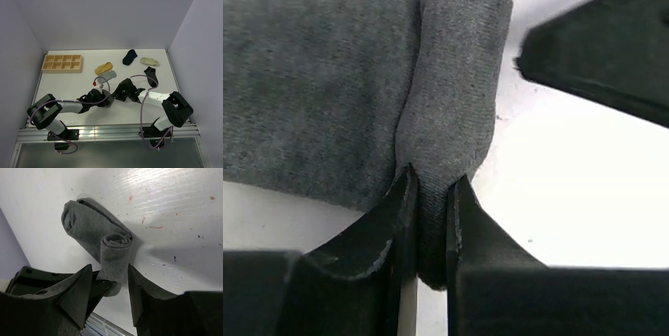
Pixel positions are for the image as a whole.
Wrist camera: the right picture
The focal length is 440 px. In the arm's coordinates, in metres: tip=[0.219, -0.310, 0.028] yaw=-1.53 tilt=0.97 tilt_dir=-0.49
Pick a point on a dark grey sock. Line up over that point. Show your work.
Dark grey sock: at (268, 58)
Going straight down, the gripper lands at: (410, 170)
Gap right in the image ≈ -0.050 m
Gap up in the image ≈ 0.040 m
Image right, in the arm's axes = (cos(yaw), sin(yaw)) = (cos(-1.53), sin(-1.53)) = (0.041, -0.999)
Image up, in the arm's axes = (-sin(yaw), cos(yaw)) = (0.999, 0.041)
Move = gap right · image right + gap up · image up = -0.050 · (0.041, -0.999) + 0.040 · (0.999, 0.041) = (0.038, 0.052) m
Target = tip + move = (0.219, -0.310) + (0.038, 0.052) = (0.257, -0.258) m
Length of the move = √(0.038² + 0.052²) = 0.064 m
Lined up already (within 0.02 m)? 0.064 ≥ 0.02, so no
